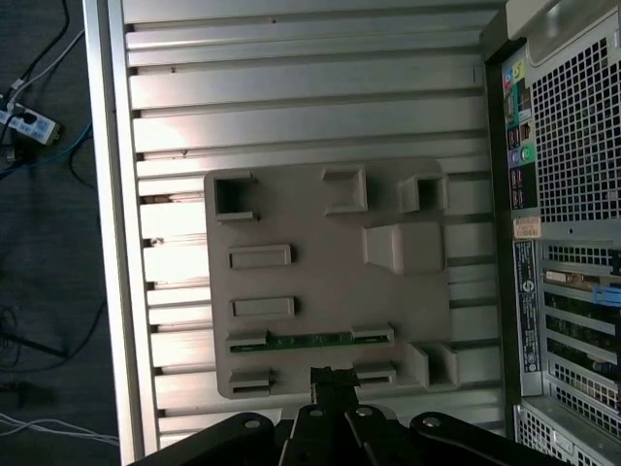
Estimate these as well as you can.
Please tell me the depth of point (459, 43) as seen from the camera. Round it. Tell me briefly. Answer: Point (459, 43) is at a depth of 36 cm.
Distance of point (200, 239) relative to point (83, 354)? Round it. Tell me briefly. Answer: The distance of point (83, 354) from point (200, 239) is about 107 cm.
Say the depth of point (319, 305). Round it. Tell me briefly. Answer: The depth at point (319, 305) is 35 cm.
